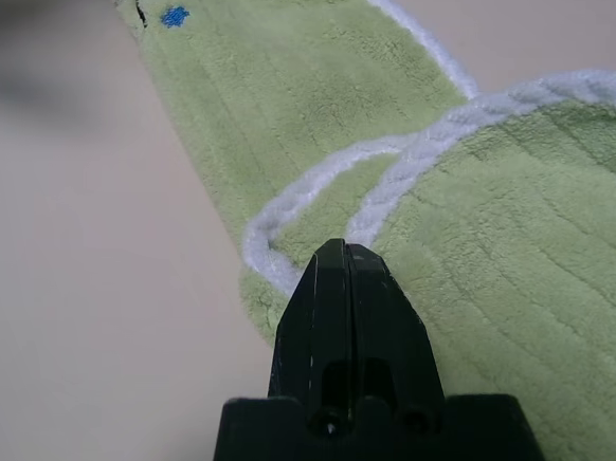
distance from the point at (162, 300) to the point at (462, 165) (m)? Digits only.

0.106

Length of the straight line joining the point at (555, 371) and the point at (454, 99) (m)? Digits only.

0.098

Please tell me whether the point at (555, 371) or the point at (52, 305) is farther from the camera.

point at (52, 305)

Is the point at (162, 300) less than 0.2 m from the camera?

yes

